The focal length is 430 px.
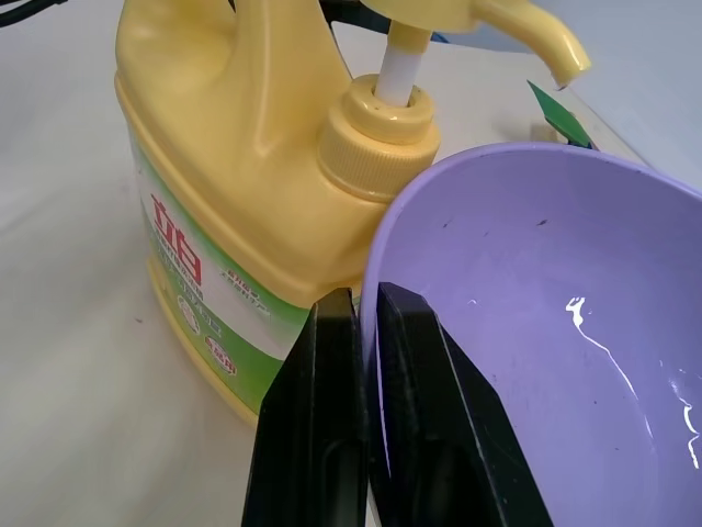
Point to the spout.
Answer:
[543, 38]

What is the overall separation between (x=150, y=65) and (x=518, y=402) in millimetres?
167

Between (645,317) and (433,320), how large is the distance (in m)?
0.11

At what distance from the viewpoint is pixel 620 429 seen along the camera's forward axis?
13.7 centimetres

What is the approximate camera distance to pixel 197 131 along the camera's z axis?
5.23 inches

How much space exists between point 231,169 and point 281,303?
0.04m

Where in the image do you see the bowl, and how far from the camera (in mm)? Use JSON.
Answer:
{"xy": [550, 307], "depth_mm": 146}

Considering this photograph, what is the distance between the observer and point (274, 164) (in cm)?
12.0

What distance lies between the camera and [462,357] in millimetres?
71

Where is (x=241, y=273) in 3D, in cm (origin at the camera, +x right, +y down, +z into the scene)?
(-3.2, 0.3, 13.3)

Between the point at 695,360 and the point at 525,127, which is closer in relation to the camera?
the point at 695,360

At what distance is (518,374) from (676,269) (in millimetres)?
62

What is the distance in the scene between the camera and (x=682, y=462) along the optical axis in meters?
0.13

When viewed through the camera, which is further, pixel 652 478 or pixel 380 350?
pixel 652 478

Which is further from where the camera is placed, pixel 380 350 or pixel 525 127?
pixel 525 127

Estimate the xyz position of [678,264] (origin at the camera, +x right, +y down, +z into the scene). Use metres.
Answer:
(0.108, 0.000, 0.139)

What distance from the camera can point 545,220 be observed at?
0.457ft

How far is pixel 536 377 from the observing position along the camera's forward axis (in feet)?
0.46

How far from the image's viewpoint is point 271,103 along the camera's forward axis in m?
0.12
